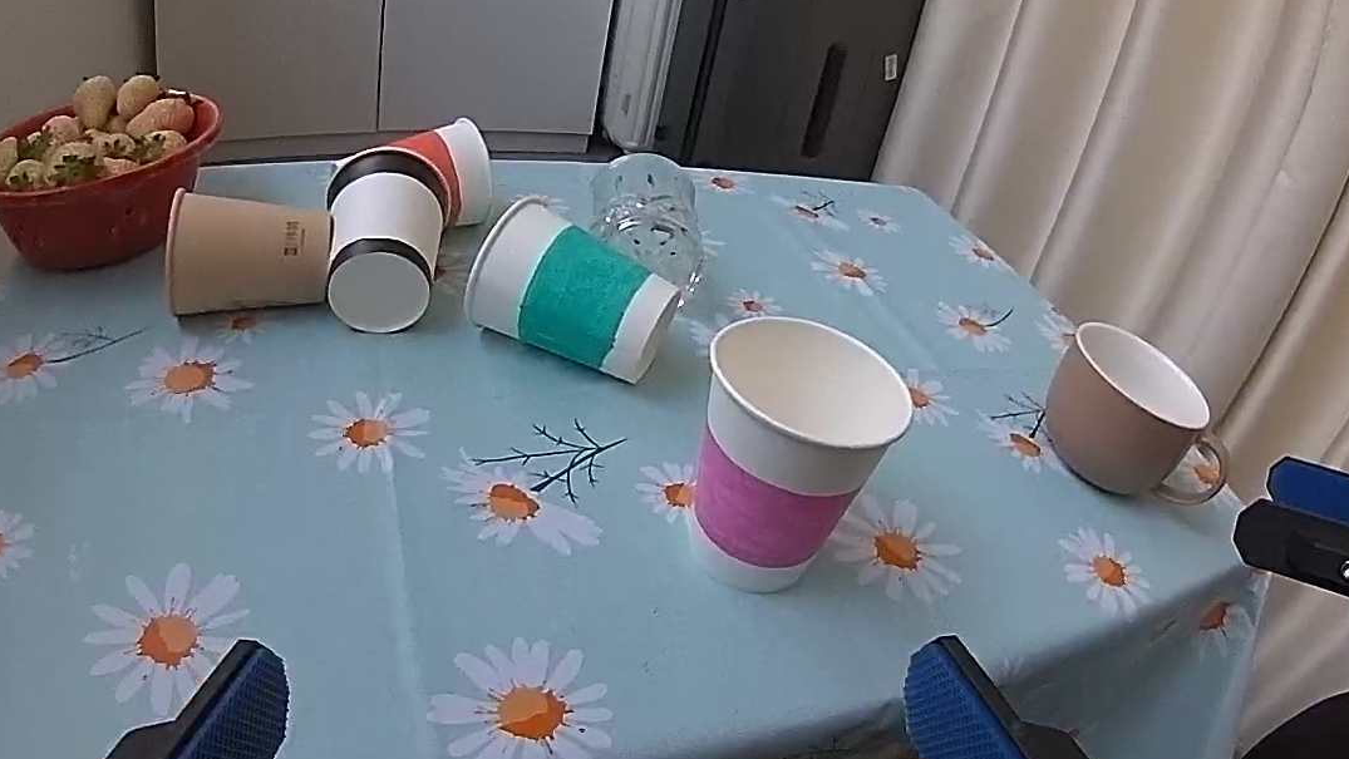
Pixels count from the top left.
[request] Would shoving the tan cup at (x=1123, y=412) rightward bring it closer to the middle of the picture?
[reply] No
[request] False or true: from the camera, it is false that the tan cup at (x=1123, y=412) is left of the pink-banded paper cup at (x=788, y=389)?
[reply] True
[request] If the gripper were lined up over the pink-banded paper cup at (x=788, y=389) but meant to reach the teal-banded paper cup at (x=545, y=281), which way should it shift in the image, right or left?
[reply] Left
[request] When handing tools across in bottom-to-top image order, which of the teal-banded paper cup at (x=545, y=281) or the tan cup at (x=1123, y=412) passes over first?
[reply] The tan cup
